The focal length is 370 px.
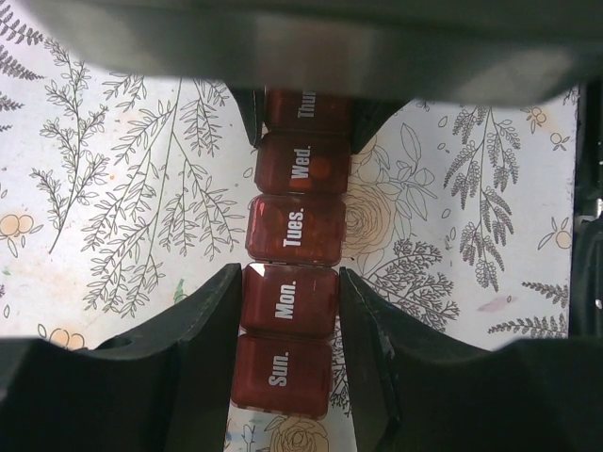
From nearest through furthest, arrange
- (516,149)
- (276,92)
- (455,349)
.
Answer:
(455,349), (276,92), (516,149)

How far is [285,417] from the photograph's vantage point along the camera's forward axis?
0.162 meters

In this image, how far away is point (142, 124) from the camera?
185 millimetres

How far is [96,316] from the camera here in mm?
169

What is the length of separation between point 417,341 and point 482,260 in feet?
0.392

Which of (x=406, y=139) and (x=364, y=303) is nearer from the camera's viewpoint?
(x=364, y=303)

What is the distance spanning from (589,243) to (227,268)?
0.174 metres

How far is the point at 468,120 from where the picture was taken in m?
0.187

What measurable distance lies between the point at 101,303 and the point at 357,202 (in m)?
0.129

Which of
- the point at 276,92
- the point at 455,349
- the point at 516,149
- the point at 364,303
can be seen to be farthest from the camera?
the point at 516,149

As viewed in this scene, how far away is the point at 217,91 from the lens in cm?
18.8

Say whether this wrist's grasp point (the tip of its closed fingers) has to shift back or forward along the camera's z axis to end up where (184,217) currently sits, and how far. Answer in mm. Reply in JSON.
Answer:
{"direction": "forward", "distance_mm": 28}

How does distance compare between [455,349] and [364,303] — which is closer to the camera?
[455,349]

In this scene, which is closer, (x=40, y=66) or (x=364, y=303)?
(x=364, y=303)

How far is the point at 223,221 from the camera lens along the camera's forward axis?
0.177 meters

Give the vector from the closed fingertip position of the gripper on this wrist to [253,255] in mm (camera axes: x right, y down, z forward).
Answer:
(-15, -7, 3)

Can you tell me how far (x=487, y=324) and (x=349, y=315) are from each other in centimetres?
8.9

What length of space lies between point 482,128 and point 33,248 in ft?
0.750

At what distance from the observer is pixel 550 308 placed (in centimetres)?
17.1

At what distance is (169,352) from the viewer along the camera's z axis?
0.211 ft

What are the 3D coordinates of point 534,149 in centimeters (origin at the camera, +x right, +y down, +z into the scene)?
(12.1, -4.0, 18.4)

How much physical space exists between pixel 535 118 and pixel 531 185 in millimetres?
37

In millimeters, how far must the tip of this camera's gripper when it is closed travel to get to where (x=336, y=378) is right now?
55

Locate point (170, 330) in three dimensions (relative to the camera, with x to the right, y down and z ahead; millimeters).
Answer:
(-27, 22, 81)

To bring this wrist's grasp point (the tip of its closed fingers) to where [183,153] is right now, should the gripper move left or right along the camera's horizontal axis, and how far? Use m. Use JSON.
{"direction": "left", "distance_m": 0.054}

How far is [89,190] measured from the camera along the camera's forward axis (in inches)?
7.05

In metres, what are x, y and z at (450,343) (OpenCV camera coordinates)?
(0.031, 0.023, 0.074)
